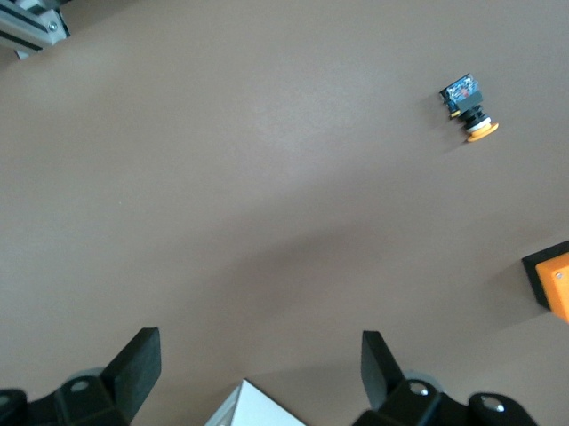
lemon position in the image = not in frame
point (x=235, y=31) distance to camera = 46.1 centimeters
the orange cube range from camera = 44.1 centimeters
